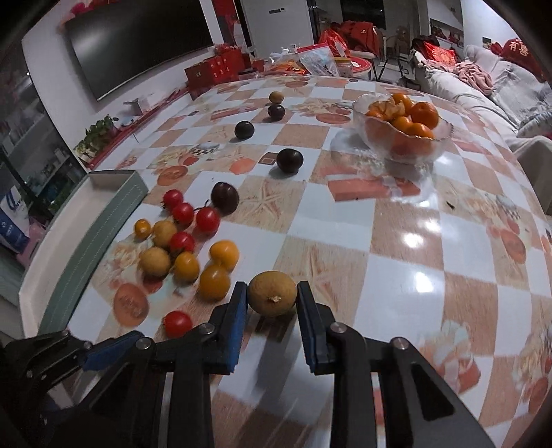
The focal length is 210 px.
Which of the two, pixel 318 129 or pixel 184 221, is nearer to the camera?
pixel 184 221

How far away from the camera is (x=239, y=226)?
18.0 cm

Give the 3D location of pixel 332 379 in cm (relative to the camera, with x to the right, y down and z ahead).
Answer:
(3.6, 8.5, 10.0)

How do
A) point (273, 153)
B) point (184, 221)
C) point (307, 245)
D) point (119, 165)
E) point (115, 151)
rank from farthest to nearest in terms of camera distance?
point (115, 151), point (119, 165), point (273, 153), point (184, 221), point (307, 245)

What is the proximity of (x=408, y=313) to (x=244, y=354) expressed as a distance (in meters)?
0.110

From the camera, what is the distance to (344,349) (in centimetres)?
6.6

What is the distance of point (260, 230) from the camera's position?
6.83 inches

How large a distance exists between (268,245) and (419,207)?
0.139 m

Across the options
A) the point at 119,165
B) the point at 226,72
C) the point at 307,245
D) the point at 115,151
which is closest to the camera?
the point at 307,245

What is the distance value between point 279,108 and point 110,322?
0.346m

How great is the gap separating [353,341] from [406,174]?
0.616ft

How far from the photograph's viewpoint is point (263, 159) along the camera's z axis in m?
0.231

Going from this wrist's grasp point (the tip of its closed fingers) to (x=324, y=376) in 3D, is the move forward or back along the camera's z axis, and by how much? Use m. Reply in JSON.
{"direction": "back", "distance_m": 0.027}

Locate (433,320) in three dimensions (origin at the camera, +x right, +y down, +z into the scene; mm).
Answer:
(110, 57, 103)

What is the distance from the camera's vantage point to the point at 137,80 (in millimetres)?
1376

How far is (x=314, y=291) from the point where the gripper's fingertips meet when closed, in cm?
2.9

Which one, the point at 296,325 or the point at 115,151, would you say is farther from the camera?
the point at 115,151

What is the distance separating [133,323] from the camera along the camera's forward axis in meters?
0.142

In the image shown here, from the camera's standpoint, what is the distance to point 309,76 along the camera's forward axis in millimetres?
402

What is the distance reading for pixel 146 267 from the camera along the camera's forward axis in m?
0.153

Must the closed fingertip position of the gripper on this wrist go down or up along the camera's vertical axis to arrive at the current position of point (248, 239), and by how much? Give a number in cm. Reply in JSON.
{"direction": "up", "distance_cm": 3.3}

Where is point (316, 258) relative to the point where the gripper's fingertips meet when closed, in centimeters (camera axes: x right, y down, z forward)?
(3.1, -2.0, 2.0)

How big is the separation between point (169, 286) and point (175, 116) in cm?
44.6

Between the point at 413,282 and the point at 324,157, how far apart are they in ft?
0.513

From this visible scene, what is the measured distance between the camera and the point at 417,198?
161 millimetres

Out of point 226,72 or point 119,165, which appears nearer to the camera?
point 119,165

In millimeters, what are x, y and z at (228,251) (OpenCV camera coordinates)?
(-30, 11, 146)
